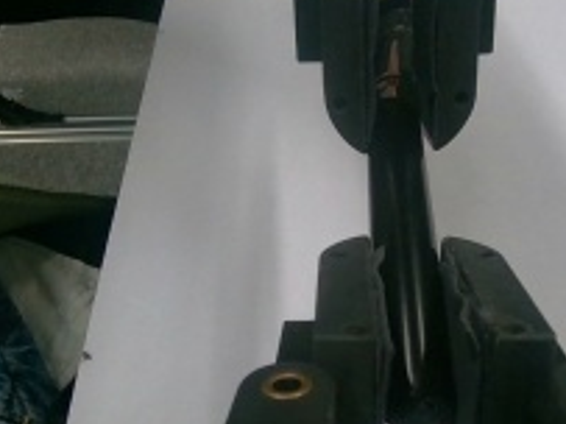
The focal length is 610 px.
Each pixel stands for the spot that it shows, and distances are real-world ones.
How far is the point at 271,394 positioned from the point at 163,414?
11.4 cm

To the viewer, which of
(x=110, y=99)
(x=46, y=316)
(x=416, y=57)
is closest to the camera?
(x=416, y=57)

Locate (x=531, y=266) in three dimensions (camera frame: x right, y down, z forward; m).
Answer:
(0.087, 0.019, 0.202)

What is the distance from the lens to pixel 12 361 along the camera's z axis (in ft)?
0.834

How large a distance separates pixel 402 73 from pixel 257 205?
0.336ft

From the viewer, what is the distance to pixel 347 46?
10.0 centimetres

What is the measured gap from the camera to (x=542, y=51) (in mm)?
302

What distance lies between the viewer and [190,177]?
244 millimetres

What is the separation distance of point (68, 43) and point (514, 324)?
6.331 ft

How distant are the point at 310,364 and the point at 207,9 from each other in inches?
11.73

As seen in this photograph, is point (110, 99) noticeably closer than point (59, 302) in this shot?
No

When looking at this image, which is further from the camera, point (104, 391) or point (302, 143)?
point (302, 143)

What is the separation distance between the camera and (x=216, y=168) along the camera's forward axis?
0.247 metres

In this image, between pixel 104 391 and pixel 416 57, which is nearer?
pixel 416 57

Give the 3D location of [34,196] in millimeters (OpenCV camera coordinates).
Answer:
(-119, -7, 311)

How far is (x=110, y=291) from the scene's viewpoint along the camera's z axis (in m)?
0.204

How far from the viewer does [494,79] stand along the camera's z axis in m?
0.286

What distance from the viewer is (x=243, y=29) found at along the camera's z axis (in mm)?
326

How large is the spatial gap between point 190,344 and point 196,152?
0.307ft

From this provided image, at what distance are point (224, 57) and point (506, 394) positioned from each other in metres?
0.262

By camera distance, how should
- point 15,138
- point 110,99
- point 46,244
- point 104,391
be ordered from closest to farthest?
point 104,391, point 46,244, point 15,138, point 110,99

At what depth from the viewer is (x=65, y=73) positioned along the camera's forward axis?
1.717 metres

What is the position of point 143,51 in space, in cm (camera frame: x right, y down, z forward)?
(-38.4, -44.9, 178.8)
